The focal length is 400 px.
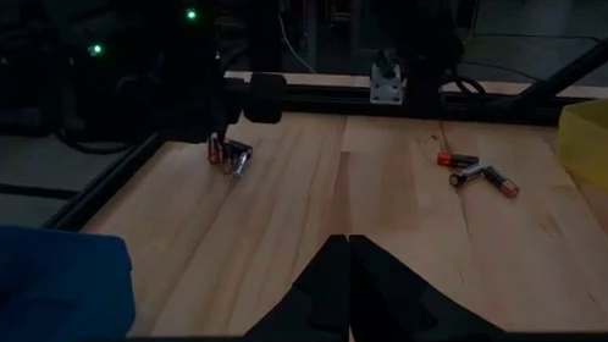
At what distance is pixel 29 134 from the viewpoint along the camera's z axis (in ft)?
8.105

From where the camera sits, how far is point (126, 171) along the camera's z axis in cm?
47.9

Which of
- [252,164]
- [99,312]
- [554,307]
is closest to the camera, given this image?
[99,312]

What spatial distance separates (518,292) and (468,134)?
0.955 ft

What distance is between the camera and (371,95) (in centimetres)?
63.1

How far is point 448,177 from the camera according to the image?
0.467 meters

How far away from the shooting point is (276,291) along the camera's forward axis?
0.327m

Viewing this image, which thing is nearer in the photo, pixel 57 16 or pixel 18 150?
pixel 57 16

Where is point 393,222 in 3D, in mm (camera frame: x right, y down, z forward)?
(91, 53, 398)

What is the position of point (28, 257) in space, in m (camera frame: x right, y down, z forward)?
(-0.213, 0.067, 0.307)

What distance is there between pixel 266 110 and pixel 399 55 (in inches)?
10.34

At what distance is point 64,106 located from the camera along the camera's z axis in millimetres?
2372

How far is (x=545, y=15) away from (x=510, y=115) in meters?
4.693

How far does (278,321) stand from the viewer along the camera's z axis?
2.37 inches

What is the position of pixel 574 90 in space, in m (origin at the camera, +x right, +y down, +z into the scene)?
(0.452, -0.134, 0.648)

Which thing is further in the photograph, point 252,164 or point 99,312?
point 252,164

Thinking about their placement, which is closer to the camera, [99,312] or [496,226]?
[99,312]

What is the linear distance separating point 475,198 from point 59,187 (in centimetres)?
209.6

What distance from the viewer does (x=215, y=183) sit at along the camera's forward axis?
46.6 cm

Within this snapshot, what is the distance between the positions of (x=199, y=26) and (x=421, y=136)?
0.335 meters

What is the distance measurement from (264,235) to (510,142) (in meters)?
0.373

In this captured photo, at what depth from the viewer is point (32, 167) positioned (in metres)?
2.150

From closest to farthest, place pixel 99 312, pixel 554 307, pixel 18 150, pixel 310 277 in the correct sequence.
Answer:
pixel 310 277
pixel 99 312
pixel 554 307
pixel 18 150
